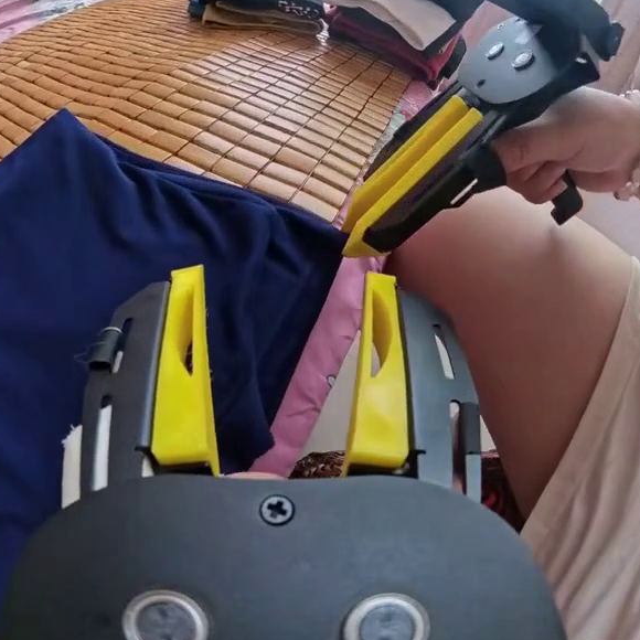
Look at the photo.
Query: How far away does the surface at (62,28) sit from the point where this was shot? Report lengths in meters. Roughly is fine. Digits only.
Result: 0.36
Query: How far away does the surface at (97,24) sit from the point where this was shot? Report lengths in meters. Roughly is fine. Digits only.
Result: 0.39
Query: How far away does the surface at (364,82) sit from the point where this was shot? Report lengths in meters. Roughly is fine. Digits only.
Result: 0.49
